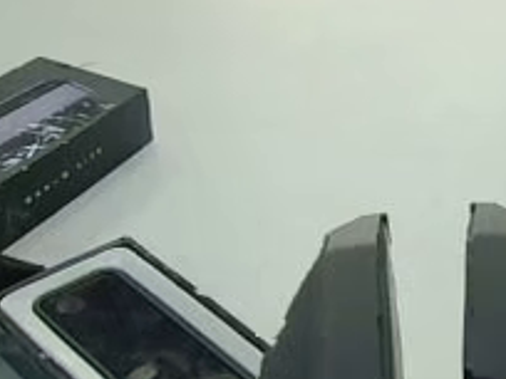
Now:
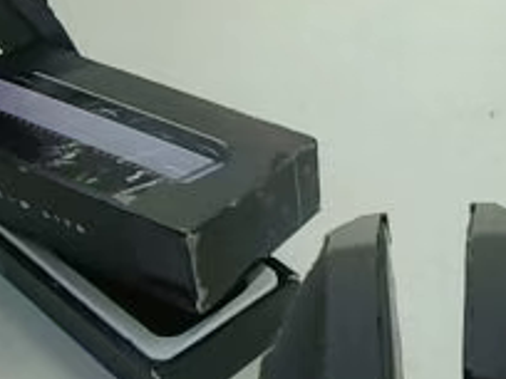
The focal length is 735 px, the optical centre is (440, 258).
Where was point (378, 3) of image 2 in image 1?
[410, 115]
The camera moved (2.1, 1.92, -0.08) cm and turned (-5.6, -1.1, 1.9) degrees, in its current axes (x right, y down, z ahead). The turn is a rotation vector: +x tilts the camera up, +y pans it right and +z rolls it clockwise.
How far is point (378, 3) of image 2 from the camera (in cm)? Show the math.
Match in image 1: (410, 115)
Lens distortion: small
With the camera's turn undone = (410, 115) rotated by (5.6, 1.1, -1.9) degrees = (418, 40)
Parallax in x = 418 − 378 = 40 px
Pixels from centre = 418 − 440 = -22 px
Depth = (focal length × move right − pixels from centre × move ahead) ÷ parallax = (735 × 2.1 − (-22) × (-0.08)) ÷ 40 = (1543.5 − 1.76) ÷ 40 = 1541.74 ÷ 40 = 38.5 cm
